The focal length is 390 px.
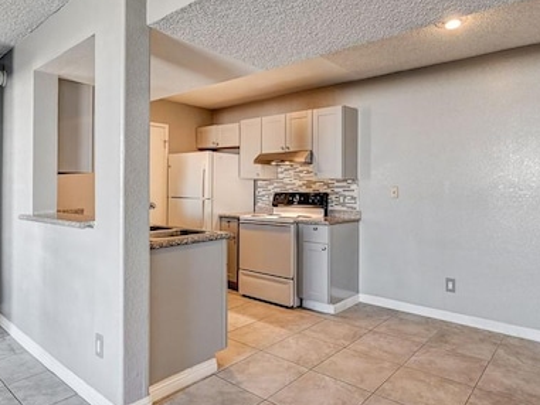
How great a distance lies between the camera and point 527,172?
3.08 metres

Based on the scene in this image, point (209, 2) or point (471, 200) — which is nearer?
point (209, 2)

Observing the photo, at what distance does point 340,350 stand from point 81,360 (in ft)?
5.72

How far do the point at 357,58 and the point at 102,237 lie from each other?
8.34ft

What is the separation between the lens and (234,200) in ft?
16.5

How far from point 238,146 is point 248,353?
9.66ft

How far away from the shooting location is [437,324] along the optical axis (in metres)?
3.45

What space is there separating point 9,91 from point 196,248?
89.1 inches

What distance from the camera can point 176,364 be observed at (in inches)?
94.6

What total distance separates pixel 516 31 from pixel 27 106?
368 cm

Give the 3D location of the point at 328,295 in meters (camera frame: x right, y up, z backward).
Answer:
(0.57, -0.89, -3.76)

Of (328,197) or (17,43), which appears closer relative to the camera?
(17,43)

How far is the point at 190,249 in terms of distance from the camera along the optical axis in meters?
2.45

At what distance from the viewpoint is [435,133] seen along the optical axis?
3.59 m

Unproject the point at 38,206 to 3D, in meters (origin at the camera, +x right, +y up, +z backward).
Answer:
(-1.72, -0.02, -2.97)

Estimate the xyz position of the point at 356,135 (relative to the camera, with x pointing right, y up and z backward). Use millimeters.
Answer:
(941, 733, -4135)

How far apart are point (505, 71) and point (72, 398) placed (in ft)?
12.9

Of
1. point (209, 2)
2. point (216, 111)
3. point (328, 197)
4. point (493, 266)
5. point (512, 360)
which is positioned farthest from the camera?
point (216, 111)

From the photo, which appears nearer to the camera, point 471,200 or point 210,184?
point 471,200

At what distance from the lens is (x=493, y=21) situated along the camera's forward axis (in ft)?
8.49

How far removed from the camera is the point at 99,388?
86.1 inches

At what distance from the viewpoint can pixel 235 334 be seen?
3.26 metres

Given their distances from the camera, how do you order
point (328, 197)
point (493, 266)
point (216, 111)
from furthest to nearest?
1. point (216, 111)
2. point (328, 197)
3. point (493, 266)
